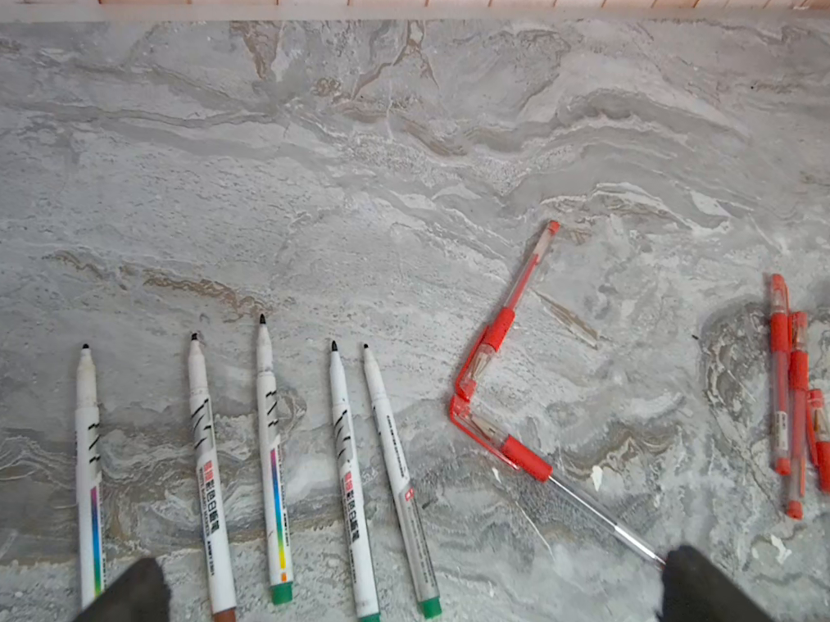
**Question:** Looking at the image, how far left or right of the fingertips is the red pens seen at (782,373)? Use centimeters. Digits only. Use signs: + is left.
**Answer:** -25.8

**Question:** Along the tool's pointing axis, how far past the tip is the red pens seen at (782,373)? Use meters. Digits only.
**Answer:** 0.244

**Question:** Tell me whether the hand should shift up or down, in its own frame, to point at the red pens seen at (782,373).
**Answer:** down

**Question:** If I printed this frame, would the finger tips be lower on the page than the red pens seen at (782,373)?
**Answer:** yes

